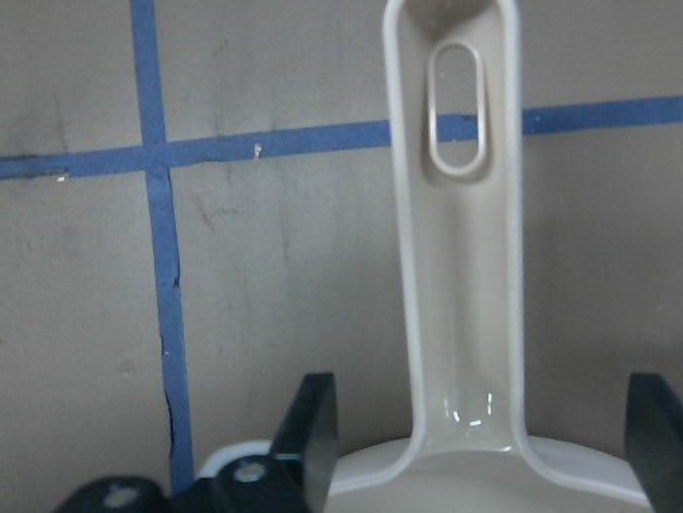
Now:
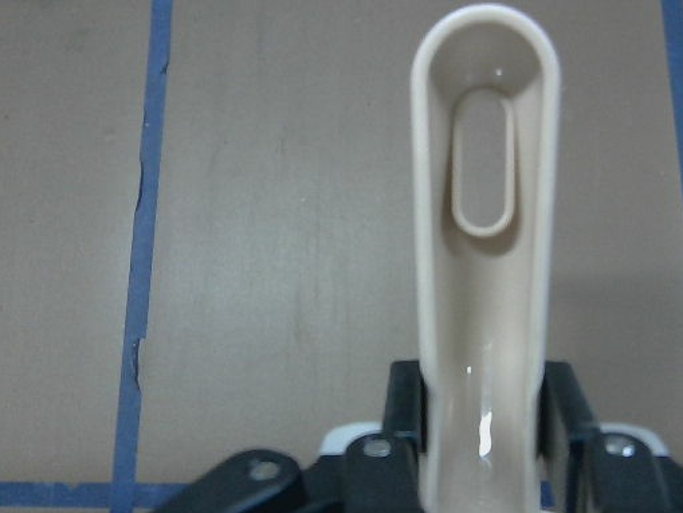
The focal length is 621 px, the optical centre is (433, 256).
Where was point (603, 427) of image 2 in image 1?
on the gripper
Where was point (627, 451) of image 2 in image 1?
on the gripper
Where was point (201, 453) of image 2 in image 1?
out of view
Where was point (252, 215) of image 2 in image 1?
hidden
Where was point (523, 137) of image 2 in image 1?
moved
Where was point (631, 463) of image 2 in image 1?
on the gripper
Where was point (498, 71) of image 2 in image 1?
moved
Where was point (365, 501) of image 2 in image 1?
on the gripper
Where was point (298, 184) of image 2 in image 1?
hidden
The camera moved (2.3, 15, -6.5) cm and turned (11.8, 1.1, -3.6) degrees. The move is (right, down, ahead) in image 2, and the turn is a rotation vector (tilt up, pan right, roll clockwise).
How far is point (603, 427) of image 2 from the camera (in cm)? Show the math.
In image 1: it moves with the camera, so can't triangulate
Depth: about 11.8 cm
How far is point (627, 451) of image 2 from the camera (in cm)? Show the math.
In image 1: it moves with the camera, so can't triangulate
Depth: about 10.4 cm
